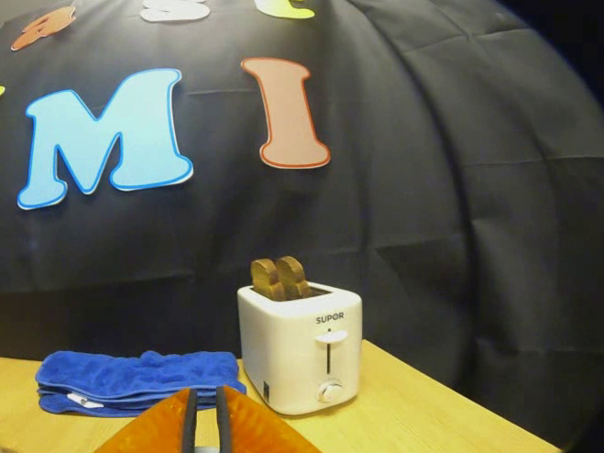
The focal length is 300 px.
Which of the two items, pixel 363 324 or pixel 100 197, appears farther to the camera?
pixel 363 324

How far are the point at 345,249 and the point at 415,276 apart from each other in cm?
16.1

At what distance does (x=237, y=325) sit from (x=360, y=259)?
0.282 m

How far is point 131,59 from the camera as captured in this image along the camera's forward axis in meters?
0.475

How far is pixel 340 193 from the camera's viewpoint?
59.3 cm

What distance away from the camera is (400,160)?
0.610m

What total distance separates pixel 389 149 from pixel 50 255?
71.8 cm

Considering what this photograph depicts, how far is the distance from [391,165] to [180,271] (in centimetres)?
49.6

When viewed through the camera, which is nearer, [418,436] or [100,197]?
[418,436]

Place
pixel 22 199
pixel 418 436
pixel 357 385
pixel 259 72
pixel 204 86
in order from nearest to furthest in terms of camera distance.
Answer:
pixel 418 436
pixel 357 385
pixel 22 199
pixel 204 86
pixel 259 72

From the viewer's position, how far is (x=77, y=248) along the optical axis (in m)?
0.383

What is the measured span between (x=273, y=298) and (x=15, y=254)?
1.539 feet

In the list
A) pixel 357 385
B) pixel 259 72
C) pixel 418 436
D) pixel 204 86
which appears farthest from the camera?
pixel 259 72

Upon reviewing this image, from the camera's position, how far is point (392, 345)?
1.800ft

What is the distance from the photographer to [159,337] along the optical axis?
428 millimetres

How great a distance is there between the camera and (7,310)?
0.314 metres

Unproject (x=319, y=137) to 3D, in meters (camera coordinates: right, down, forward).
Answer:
(0.047, -0.210, 0.595)

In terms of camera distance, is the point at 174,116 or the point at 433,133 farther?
the point at 433,133

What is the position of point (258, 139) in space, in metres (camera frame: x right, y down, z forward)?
(-0.072, -0.188, 0.538)

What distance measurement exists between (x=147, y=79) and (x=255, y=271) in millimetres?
483

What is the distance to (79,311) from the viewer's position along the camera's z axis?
375 mm

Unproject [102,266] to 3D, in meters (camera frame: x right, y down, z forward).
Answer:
(-0.327, 0.070, 0.398)

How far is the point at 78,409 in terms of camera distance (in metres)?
0.213
